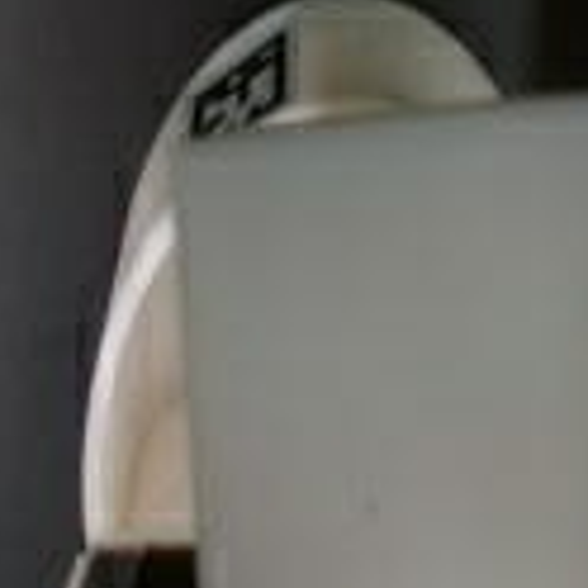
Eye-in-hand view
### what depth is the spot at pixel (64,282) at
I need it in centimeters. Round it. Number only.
17

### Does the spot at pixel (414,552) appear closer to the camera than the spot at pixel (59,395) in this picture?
Yes.

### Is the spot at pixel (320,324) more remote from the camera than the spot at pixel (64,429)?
No.

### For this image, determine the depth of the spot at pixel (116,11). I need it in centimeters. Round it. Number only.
15

